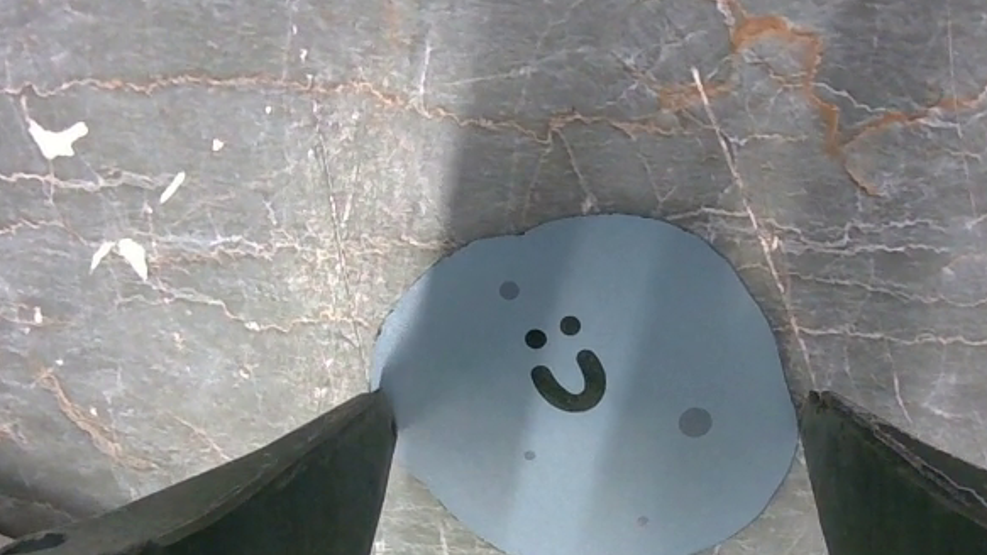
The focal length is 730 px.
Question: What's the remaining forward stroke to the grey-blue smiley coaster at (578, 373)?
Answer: 0.6 centimetres

